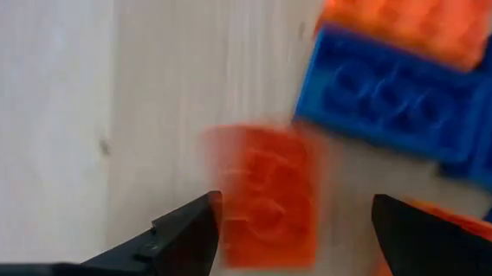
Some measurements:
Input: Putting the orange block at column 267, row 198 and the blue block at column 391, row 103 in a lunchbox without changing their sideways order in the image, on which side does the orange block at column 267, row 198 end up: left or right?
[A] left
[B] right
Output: A
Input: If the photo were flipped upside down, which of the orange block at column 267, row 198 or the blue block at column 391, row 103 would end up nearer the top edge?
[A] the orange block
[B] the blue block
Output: A
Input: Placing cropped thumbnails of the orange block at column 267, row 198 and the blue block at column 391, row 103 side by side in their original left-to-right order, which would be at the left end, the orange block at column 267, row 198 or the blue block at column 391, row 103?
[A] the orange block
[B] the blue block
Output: A
